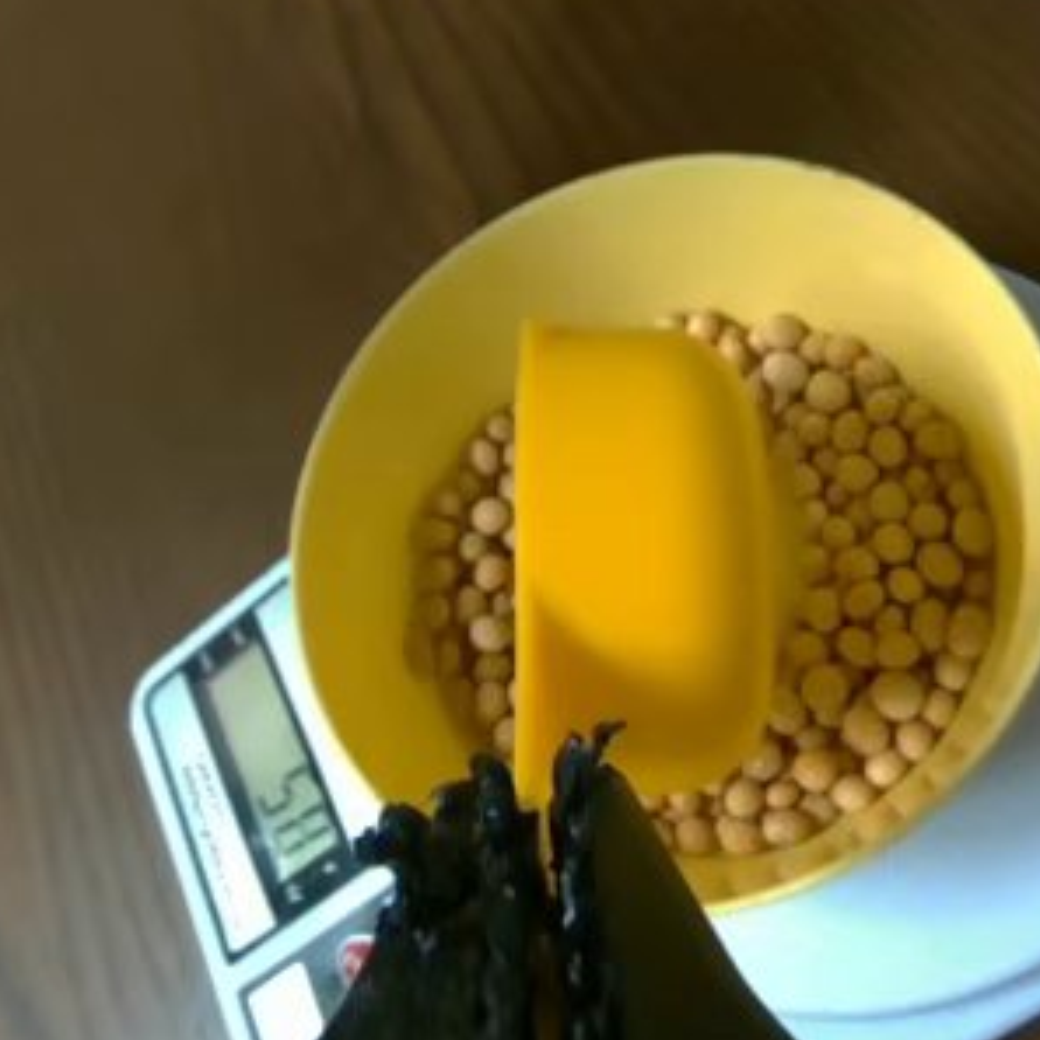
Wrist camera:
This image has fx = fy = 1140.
[request] Is the pale yellow bowl at (751, 239) nearer the camera than the scoop at (649, 565), or is it the reverse?
[reply] scoop
[request] What is the true length of the scoop at (649, 565), not its size in pixels (cm)?
[reply] 5.5
[request] Estimate the camera's range to the white scale at (908, 961). (Unit: cm)
[reply] 17.4
